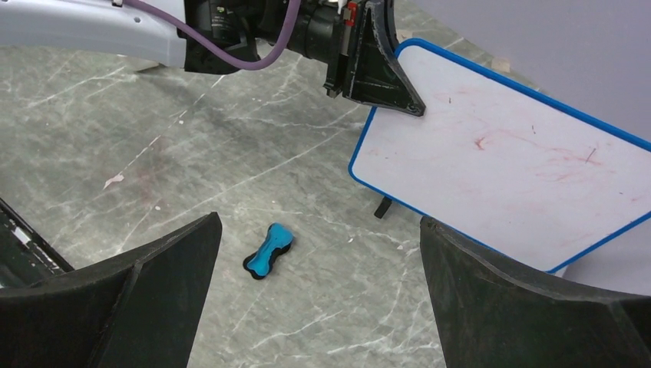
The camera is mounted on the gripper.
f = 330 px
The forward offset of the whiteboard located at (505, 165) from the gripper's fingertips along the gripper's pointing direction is 0.169 metres.
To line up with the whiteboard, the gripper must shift right.
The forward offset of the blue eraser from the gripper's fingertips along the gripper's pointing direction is 0.129 metres.
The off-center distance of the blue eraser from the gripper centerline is 0.094 metres to the left.
